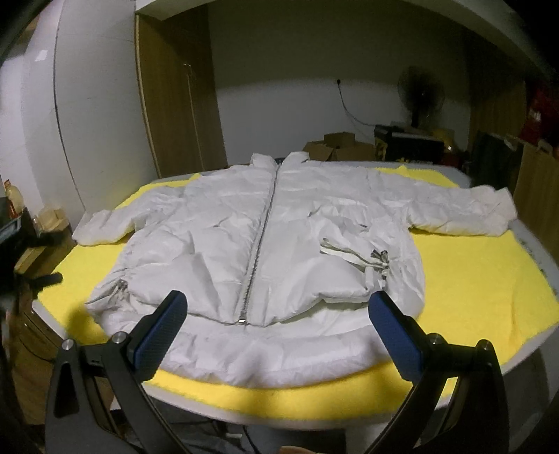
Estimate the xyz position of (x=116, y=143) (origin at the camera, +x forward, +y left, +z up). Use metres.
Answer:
(0.652, 0.674, 0.367)

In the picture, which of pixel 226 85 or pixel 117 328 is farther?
pixel 226 85

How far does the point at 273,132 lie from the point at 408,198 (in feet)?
5.584

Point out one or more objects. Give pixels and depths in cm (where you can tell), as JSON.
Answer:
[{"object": "yellow cloth", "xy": [489, 279]}, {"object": "large white puffer jacket", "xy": [265, 240], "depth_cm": 35.1}, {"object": "bottle", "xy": [12, 195]}, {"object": "standing fan", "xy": [419, 94], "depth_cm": 120.1}, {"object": "wooden wardrobe", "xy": [174, 104], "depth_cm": 105.3}]

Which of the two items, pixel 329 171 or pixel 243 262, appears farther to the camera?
pixel 329 171

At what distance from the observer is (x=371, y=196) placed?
43.4 centimetres

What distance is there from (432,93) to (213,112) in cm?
190.6

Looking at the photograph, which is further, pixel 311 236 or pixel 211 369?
pixel 311 236

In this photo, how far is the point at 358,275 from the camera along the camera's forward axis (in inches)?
8.70

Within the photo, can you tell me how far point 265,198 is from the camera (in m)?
0.507

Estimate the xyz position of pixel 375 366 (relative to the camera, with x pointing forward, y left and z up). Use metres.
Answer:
(0.175, -0.100, -0.140)

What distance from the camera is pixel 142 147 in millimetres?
827

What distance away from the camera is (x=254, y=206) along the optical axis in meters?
0.461

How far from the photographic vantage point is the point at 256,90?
1650 millimetres

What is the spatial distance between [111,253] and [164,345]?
0.481 meters

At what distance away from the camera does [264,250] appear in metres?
0.326

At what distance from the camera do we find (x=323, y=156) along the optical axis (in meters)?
1.405

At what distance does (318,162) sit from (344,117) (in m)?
1.379
